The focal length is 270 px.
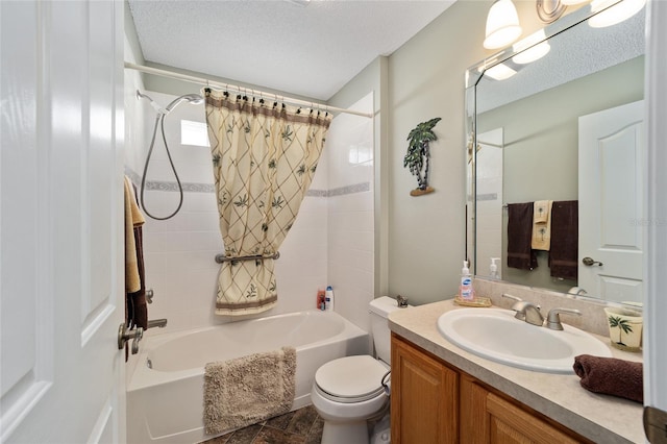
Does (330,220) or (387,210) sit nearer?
(387,210)

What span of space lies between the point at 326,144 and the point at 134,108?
5.10ft

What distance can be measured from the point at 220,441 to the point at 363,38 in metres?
2.62

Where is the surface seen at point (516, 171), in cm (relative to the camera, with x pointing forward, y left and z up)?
(121, -83, 23)

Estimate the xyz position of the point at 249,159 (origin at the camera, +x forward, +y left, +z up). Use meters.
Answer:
(1.94, 0.61, 0.45)

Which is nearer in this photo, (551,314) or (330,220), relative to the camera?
(551,314)

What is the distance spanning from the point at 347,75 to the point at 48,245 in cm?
229

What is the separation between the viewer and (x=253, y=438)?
1.59 m

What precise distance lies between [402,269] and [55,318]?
1737mm

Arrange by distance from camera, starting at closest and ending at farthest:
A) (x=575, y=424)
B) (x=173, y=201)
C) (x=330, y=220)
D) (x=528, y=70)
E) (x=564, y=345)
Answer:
1. (x=575, y=424)
2. (x=564, y=345)
3. (x=528, y=70)
4. (x=173, y=201)
5. (x=330, y=220)

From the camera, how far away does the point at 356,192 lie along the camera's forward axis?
224 cm

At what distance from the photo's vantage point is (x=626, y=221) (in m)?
0.90

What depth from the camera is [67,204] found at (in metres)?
0.41

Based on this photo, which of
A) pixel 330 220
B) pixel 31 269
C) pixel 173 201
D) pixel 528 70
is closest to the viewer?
pixel 31 269

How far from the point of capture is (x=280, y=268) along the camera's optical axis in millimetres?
2494

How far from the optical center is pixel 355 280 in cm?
224

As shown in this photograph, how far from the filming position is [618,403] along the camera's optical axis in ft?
1.96

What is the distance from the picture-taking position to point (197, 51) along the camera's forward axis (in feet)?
6.27

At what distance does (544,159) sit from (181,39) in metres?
2.20

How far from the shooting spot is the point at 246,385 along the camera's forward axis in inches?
65.1

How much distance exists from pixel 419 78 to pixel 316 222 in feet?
4.89

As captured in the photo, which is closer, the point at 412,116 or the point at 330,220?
the point at 412,116

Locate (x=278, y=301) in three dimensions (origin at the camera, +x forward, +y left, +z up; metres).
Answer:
(2.47, 0.50, -0.73)
